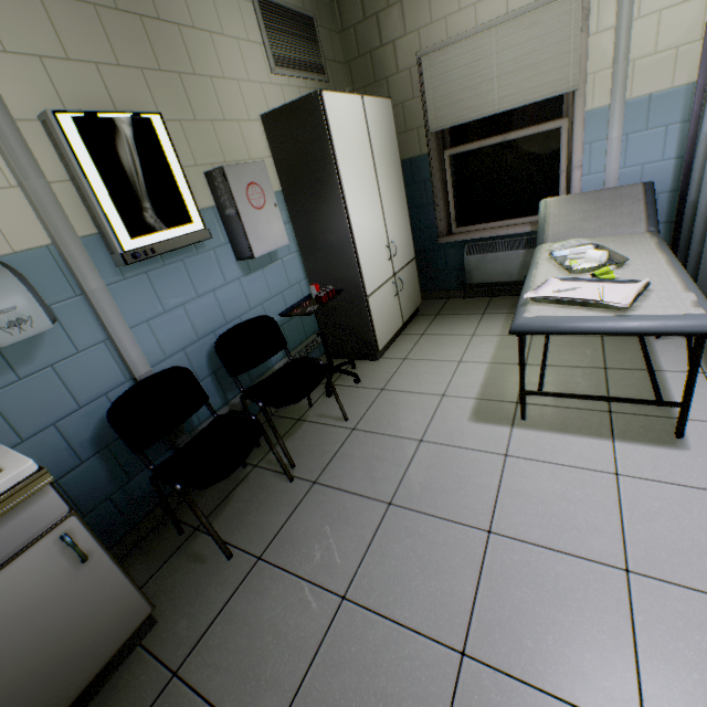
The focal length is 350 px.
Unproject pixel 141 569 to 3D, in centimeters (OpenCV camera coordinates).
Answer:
(-112, 114, 187)

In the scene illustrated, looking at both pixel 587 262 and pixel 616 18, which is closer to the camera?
pixel 587 262

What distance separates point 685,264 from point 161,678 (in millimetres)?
3956

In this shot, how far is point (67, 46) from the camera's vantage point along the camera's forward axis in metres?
1.68

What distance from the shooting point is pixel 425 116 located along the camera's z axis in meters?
3.51

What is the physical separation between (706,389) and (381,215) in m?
2.58

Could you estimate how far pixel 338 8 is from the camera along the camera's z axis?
11.3ft

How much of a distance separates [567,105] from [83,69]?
3588mm

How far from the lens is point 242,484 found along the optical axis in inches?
89.0

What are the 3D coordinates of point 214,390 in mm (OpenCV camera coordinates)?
(-960, 256, 2447)

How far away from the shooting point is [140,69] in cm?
196

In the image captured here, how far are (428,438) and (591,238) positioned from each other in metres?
2.09

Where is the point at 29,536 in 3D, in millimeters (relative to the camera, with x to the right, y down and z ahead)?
(-1065, 601, 1161)

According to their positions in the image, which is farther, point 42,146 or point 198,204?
point 198,204

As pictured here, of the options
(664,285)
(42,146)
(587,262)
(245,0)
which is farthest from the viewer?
(245,0)

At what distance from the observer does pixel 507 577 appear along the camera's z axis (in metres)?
1.43

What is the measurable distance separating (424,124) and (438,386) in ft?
8.78

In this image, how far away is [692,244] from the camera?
2414 millimetres

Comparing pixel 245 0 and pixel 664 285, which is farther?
pixel 245 0

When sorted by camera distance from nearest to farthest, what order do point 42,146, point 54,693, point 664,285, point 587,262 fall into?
point 54,693
point 42,146
point 664,285
point 587,262

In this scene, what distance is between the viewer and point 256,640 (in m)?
1.44

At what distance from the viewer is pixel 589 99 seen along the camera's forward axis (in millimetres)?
2924

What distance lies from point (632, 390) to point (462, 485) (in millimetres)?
1300
